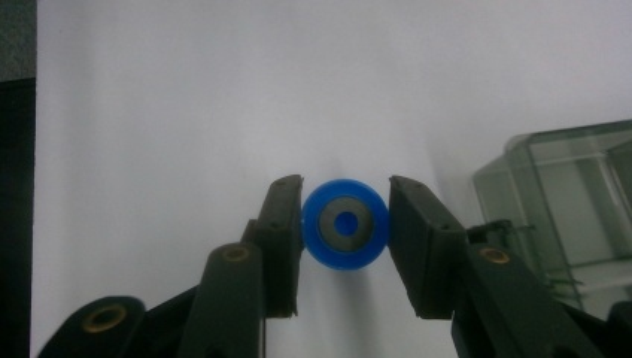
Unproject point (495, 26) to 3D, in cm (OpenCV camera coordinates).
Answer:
(9.3, -7.9, 16.6)

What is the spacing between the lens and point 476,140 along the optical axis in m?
0.149

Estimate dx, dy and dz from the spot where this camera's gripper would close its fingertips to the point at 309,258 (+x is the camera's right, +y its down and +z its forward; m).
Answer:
(-0.011, 0.026, 0.022)

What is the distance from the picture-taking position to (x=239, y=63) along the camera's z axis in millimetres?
157

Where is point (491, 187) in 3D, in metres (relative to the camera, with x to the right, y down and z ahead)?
(0.070, 0.003, 0.129)

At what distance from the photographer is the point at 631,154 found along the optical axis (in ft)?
0.440

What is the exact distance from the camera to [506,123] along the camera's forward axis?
0.152 metres

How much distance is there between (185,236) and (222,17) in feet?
0.360

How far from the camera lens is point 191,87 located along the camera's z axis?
0.153 m

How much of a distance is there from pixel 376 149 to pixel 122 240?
0.379ft

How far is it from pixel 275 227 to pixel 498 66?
0.150 metres

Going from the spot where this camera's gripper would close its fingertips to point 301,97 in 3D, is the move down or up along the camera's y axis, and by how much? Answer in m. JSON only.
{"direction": "up", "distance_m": 0.045}

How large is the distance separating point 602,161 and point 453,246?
0.424ft

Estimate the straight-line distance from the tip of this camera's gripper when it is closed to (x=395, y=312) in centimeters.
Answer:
5.5

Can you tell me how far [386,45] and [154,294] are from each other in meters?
0.154

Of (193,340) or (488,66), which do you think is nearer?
(193,340)

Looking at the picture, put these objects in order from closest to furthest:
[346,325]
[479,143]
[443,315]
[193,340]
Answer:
1. [193,340]
2. [443,315]
3. [346,325]
4. [479,143]

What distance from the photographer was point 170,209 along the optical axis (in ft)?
0.453

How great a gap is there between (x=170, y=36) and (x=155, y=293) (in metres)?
0.121

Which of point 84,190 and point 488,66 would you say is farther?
point 488,66

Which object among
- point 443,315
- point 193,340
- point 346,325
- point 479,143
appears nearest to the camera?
point 193,340

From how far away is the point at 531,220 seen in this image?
103 millimetres

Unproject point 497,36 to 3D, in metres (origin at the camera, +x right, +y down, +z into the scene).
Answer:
(0.093, -0.073, 0.164)

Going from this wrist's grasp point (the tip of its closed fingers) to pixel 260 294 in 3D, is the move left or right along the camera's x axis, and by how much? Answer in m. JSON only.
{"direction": "left", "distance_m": 0.018}

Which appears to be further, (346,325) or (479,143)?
(479,143)

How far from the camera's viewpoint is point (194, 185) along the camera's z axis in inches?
5.55

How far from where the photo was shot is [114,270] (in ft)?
0.431
